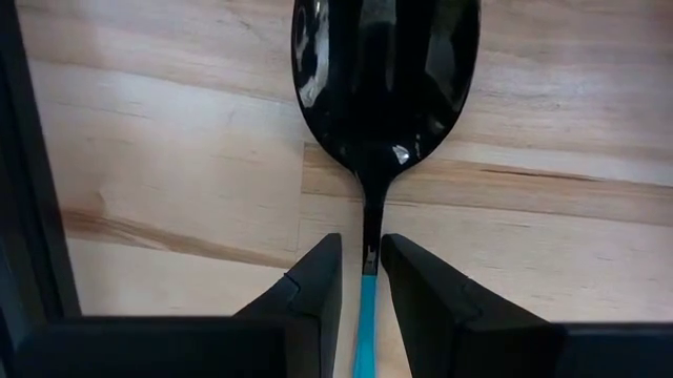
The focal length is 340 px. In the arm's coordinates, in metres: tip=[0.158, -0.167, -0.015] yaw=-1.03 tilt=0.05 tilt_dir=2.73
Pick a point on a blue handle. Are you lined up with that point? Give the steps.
Blue handle: at (366, 326)
Going straight down, the gripper lands at: (370, 251)
Offset right in the picture ≈ 0.001 m
Offset up in the picture ≈ -0.028 m
Picture right, in the arm's axes = (cos(yaw), sin(yaw)) = (cos(-1.03), sin(-1.03)) = (0.515, -0.857)
Picture up, in the arm's axes = (-sin(yaw), cos(yaw)) = (0.857, 0.515)
Move = offset right · picture right + offset up · picture up = 0.001 · (0.515, -0.857) + (-0.028) · (0.857, 0.515) = (-0.023, -0.015) m
Target = tip + move = (0.158, -0.167) + (-0.023, -0.015) = (0.135, -0.182) m
Length of the move = √((-0.023)² + (-0.015)²) = 0.027 m
Lined up (within 0.02 m)? 0.027 ≥ 0.02, so no
